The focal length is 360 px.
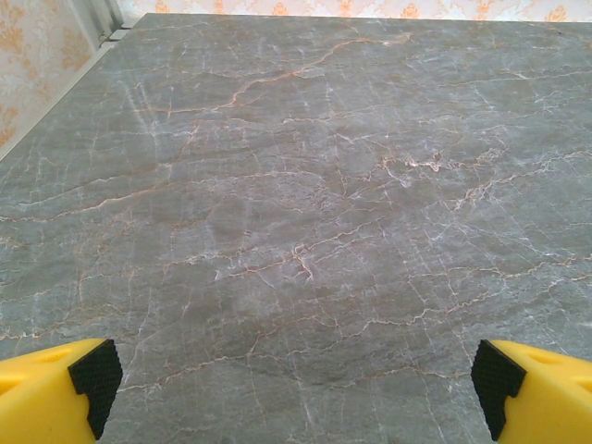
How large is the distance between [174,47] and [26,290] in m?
0.265

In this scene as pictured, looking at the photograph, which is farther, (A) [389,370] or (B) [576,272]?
(B) [576,272]

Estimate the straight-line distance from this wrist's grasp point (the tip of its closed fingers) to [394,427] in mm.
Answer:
79

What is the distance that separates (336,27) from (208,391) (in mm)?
347

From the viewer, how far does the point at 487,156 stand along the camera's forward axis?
23.5 cm

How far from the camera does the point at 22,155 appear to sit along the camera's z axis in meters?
0.261

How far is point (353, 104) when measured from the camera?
278 millimetres

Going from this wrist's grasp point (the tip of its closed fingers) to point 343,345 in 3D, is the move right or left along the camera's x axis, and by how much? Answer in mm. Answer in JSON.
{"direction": "right", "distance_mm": 22}

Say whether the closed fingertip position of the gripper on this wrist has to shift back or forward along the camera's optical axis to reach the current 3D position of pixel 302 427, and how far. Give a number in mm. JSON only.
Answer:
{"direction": "forward", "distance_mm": 51}

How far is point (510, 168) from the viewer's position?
0.227m

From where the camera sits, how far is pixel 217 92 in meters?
0.298

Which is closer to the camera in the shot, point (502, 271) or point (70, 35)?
point (502, 271)

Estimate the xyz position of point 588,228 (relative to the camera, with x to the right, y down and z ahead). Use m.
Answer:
(0.162, 0.003, 0.196)

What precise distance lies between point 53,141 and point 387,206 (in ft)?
0.811

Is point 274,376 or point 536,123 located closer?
point 274,376

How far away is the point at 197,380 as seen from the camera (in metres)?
0.158

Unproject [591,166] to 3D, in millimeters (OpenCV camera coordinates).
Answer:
(187, -35, 225)

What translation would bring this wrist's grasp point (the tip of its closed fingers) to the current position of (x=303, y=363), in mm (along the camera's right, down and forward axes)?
(4, 28, 67)

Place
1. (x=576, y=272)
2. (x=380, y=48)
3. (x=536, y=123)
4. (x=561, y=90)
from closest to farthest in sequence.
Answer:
(x=576, y=272) < (x=536, y=123) < (x=561, y=90) < (x=380, y=48)

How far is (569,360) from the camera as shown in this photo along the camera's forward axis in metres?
0.077

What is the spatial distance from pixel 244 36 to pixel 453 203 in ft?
0.880

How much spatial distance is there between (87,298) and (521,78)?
345mm

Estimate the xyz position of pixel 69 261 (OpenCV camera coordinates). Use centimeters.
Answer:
(-12.4, 2.1, 20.2)

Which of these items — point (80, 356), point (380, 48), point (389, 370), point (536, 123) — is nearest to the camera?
point (80, 356)

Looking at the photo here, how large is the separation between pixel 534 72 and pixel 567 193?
0.137 m

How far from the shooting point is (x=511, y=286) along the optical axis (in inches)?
6.99

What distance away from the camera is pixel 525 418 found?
0.075 meters
